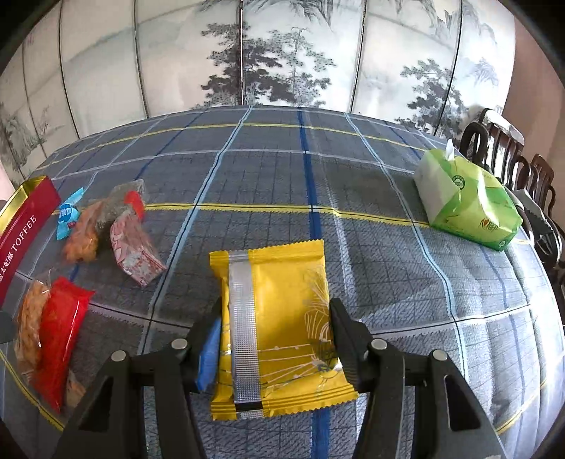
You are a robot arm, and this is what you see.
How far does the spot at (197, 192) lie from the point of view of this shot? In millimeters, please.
198 mm
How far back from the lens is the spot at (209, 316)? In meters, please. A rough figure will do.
0.09 m
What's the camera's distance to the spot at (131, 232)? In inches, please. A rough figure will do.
5 in
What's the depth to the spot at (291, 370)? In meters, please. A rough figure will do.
0.09 m
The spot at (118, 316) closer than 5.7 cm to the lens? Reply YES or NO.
NO
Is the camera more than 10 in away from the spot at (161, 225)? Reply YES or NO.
NO
